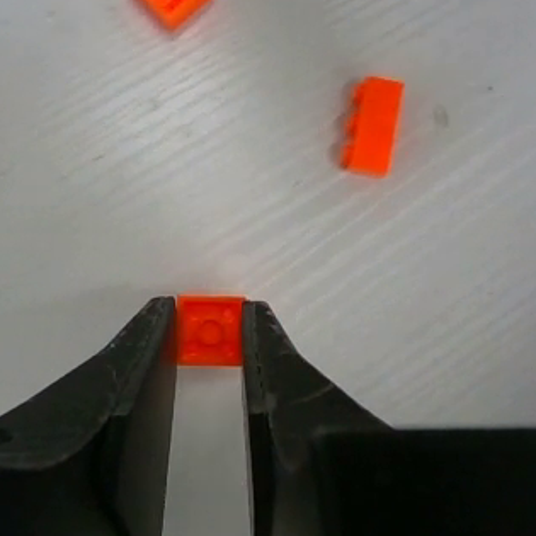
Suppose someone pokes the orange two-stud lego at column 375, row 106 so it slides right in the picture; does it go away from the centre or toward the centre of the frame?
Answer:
away from the centre
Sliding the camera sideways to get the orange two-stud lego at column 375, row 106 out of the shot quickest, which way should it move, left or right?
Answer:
left
